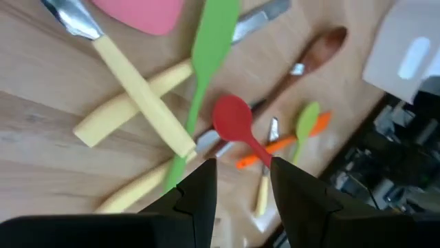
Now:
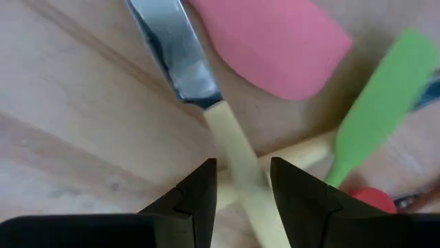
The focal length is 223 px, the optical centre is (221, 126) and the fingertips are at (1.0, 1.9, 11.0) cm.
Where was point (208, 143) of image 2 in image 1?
[100, 71]
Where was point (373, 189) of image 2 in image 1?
[235, 97]
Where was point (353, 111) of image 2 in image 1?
[197, 37]
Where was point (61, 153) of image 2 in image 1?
out of view
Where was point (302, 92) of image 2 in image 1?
[162, 28]
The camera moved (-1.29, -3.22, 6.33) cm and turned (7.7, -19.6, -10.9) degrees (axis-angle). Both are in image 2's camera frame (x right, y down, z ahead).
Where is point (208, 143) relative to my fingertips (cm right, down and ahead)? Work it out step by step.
In image 1: (100, 71)
Lens distortion: small
With the camera's turn undone = (100, 71) rotated by (-7.7, 19.6, 10.9) degrees = (196, 94)
Parallax in y = 94 − 143 = -49 px
Pixels from centre = 94 − 126 = -32 px
Depth = (focal length × move down − pixels from centre × move ahead) / parallax = (223 × (-3.22) − (-32) × 6.33) / (-49) = (-718.06 − (-202.56)) / (-49) = -515.5 / (-49) = 10.5 cm
Right of the camera = (x − centre x) × depth / focal length = (208 − 221) × 10.5 / 223 = -0.6 cm
Down from the camera = (y − centre y) × depth / focal length = (143 − 126) × 10.5 / 223 = 0.8 cm
Offset = (right, down, depth) − fingertips = (-0.6, 0.8, 10.5) − (1.0, 1.9, 11.0) = (-1.6, -1.1, -0.5) cm
Is that point where the fingertips would close? maybe
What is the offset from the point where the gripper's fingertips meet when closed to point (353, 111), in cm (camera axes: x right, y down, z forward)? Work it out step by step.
In image 1: (197, 37)
Lens distortion: small
With the camera's turn undone = (197, 37) rotated by (-7.7, 19.6, 10.9) degrees = (288, 72)
Parallax in x = 288 − 353 = -65 px
Pixels from centre = 288 − 221 = 67 px
Depth = (focal length × move right − pixels from centre × move ahead) / parallax = (223 × (-1.29) − 67 × 6.33) / (-65) = (-287.67 − 424.11) / (-65) = -711.78 / (-65) = 11.0 cm
Right of the camera = (x − centre x) × depth / focal length = (353 − 221) × 11.0 / 223 = 6.5 cm
Down from the camera = (y − centre y) × depth / focal length = (111 − 126) × 11.0 / 223 = -0.7 cm
Offset = (right, down, depth) − fingertips = (6.5, -0.7, 11.0) − (1.0, 1.9, 11.0) = (5.5, -2.6, 0.0) cm
Is that point where the fingertips would close? no
